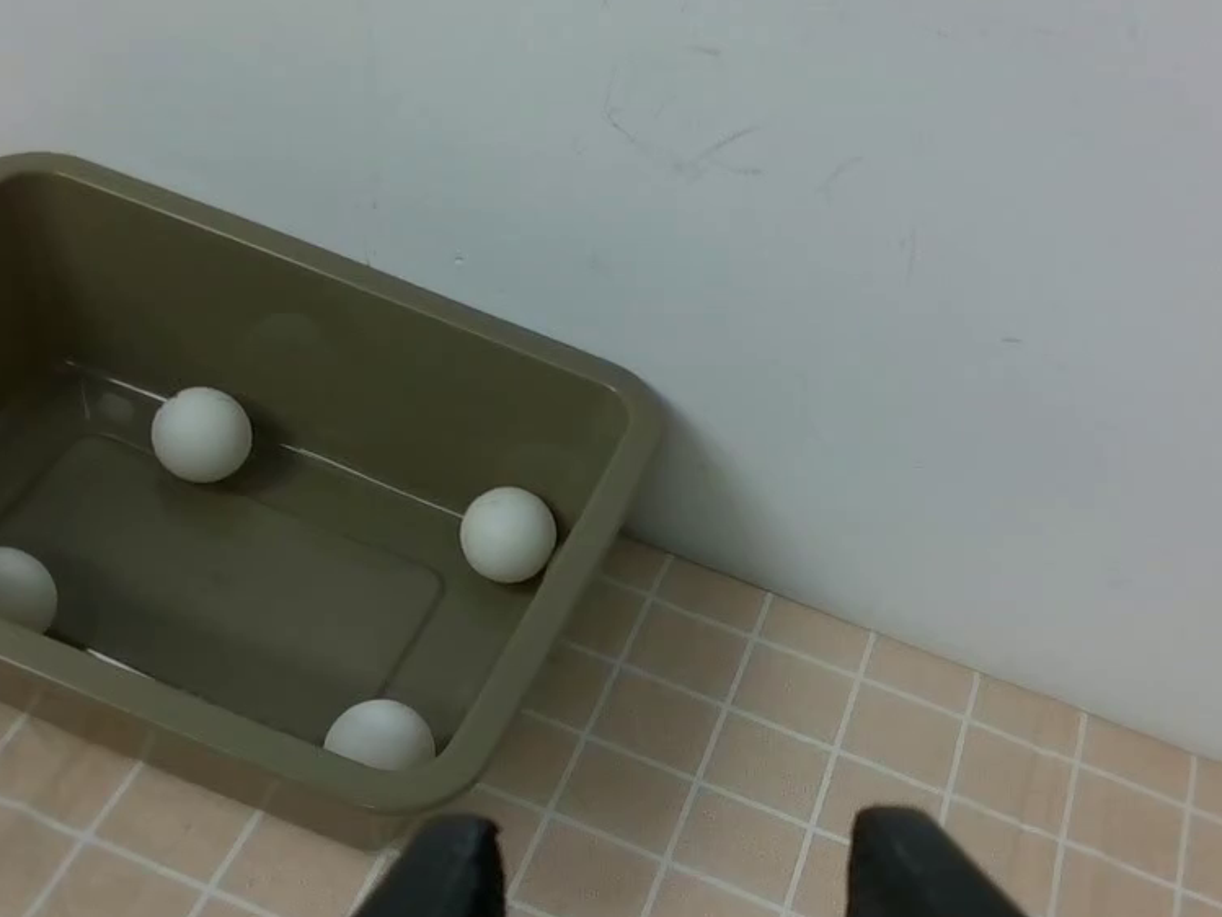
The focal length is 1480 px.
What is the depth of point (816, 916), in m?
0.56
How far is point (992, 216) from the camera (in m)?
0.51
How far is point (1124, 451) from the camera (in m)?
0.56
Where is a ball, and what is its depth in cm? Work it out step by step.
Pixel: (203, 425)
Opposite edges: (168, 401), (236, 469)
Apparent size = sqrt((236 - 168)^2 + (469 - 401)^2) = 96 px
Actual size: about 3.9 cm
Depth = focal length * actual size / apparent size = 1480 * 3.9 / 96 = 60.1 cm
